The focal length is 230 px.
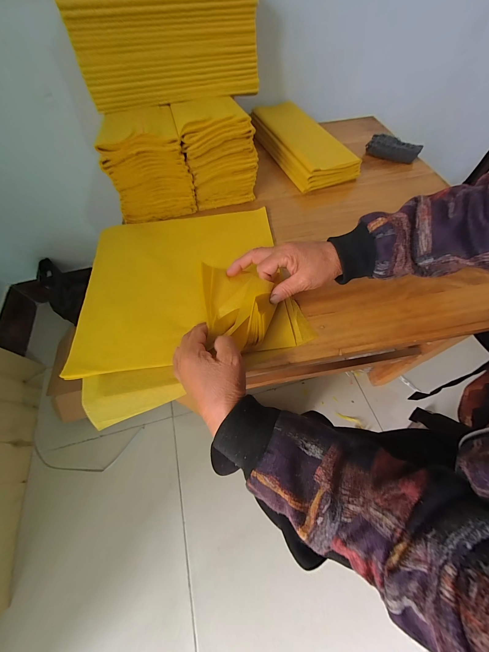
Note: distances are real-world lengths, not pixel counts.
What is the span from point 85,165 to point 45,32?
0.772 feet

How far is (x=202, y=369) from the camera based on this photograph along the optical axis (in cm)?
23.8

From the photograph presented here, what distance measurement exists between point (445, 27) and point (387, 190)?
1.786 ft

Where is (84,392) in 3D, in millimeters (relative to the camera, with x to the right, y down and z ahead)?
(-210, 87, 303)

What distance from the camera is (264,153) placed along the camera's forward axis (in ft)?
1.870

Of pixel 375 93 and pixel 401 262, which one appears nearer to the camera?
pixel 401 262

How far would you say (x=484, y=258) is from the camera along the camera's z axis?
0.261 meters

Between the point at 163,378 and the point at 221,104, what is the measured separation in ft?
1.810

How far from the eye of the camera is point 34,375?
76.7 cm

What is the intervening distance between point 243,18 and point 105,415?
0.683 metres

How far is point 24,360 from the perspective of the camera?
2.478 feet

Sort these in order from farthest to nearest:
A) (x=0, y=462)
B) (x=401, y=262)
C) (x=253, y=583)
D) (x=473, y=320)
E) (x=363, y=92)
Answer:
1. (x=363, y=92)
2. (x=0, y=462)
3. (x=253, y=583)
4. (x=473, y=320)
5. (x=401, y=262)

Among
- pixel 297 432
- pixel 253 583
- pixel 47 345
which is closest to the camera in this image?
pixel 297 432

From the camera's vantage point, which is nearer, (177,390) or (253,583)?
(177,390)

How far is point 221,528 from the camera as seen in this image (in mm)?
590

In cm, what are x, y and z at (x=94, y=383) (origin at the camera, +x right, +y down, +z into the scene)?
(-19.7, 7.6, 30.4)

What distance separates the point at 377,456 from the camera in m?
0.225

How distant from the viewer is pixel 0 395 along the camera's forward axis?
0.647m

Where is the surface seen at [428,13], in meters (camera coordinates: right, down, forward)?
(0.440, -0.748, 0.554)

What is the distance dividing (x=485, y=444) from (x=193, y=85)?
0.672 meters

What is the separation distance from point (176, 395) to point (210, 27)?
2.024 feet

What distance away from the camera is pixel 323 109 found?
0.770 meters

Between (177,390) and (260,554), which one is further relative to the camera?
(260,554)
